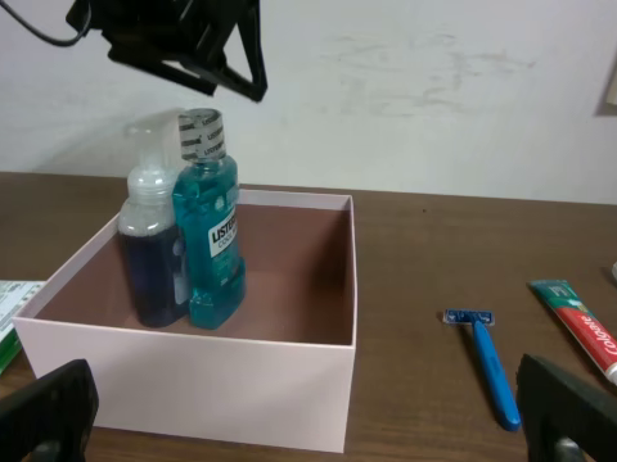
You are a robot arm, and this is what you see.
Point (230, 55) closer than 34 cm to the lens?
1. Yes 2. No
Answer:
2
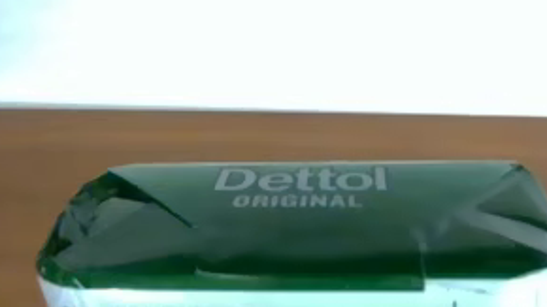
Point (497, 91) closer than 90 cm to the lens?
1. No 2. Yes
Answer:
2
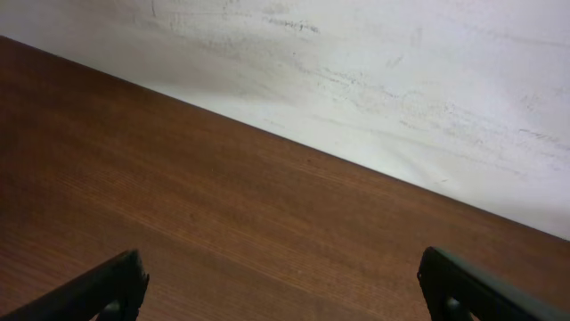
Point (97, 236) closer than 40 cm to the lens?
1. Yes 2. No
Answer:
1
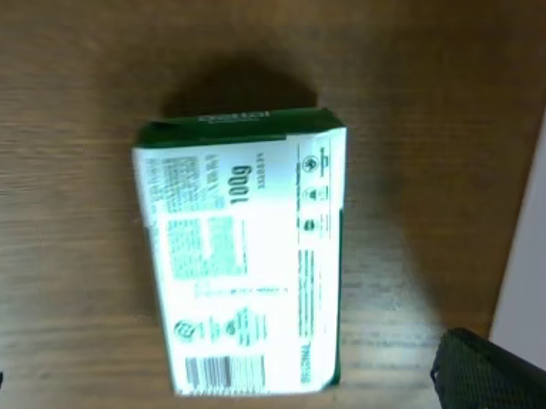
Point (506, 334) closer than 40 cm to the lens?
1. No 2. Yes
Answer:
2
